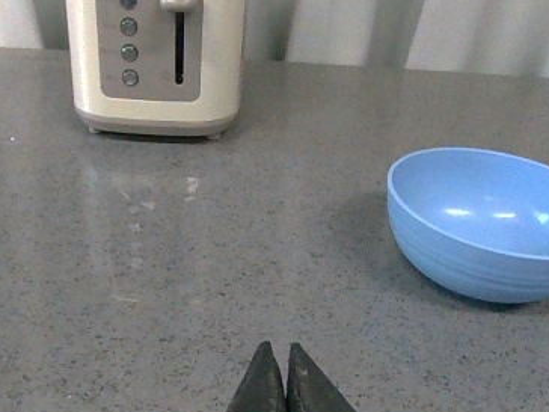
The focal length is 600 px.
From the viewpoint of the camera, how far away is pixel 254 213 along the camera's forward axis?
17.56 inches

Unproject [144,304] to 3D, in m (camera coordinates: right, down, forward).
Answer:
(-0.076, 0.057, 0.343)

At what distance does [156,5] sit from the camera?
1.535ft

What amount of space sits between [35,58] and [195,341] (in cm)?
54.9

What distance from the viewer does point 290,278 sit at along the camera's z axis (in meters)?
0.379

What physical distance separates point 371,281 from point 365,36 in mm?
475

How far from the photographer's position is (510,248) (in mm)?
409

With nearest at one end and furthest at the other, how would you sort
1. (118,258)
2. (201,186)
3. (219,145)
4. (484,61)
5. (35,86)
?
(118,258) → (201,186) → (219,145) → (35,86) → (484,61)

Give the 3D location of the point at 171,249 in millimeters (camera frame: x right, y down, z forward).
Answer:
(-69, 29, 394)

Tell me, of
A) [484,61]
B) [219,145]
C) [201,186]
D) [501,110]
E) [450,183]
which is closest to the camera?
[450,183]

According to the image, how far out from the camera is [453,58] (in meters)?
0.811

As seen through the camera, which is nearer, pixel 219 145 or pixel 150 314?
pixel 150 314

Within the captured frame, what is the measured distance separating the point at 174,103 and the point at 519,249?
11.36 inches

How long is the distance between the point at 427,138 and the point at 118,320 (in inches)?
15.22

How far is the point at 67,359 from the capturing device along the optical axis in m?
0.298

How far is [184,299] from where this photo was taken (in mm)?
351

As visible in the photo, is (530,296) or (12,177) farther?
(12,177)

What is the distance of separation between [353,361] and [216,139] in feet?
0.961

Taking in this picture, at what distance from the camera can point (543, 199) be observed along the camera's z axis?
0.419m

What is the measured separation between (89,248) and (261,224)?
12.2 cm

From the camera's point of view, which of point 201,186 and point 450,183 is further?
point 201,186

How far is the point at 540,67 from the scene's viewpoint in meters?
0.830

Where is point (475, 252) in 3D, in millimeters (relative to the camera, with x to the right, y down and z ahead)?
(105, 25, 328)
